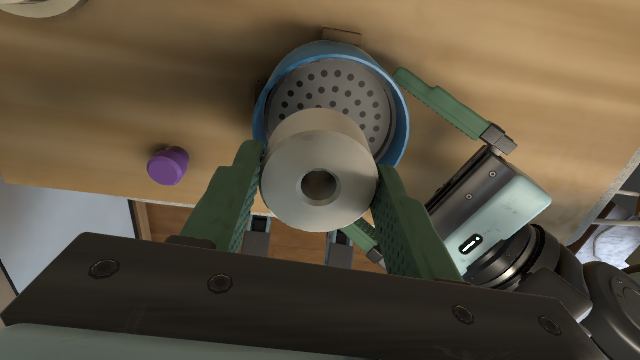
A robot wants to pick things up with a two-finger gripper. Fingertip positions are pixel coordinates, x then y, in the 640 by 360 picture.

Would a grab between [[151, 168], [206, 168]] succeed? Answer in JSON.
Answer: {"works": true}

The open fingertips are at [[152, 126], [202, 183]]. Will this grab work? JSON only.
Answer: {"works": true}

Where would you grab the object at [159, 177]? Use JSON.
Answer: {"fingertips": [[151, 141], [198, 175]]}

